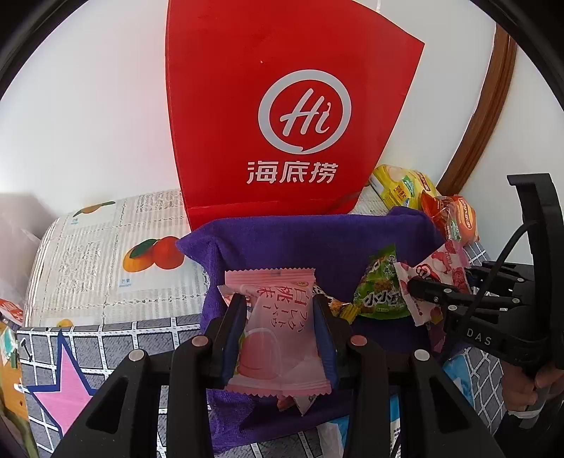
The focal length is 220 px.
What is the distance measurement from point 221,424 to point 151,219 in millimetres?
260

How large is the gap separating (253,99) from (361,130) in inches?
4.40

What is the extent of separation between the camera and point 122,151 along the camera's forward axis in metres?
0.225

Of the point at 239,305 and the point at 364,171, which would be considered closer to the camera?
the point at 239,305

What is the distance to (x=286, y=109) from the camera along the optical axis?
0.151 metres

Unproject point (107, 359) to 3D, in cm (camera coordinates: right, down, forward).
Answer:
(-16.7, 11.2, 14.0)

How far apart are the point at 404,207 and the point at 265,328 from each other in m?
0.314

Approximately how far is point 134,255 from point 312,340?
0.231 meters

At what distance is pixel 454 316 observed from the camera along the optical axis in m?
0.098

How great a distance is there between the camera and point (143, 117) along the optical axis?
204mm

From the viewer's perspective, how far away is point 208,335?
79 mm

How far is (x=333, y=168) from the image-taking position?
218 millimetres

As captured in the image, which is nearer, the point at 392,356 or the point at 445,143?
the point at 392,356

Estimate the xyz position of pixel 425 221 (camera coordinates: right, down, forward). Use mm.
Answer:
(237, -38, 287)

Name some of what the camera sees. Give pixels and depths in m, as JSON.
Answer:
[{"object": "purple cloth", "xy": [316, 239], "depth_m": 0.258}]

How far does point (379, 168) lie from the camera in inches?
14.14

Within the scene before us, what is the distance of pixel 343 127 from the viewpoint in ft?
0.578

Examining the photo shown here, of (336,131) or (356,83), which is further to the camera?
(336,131)
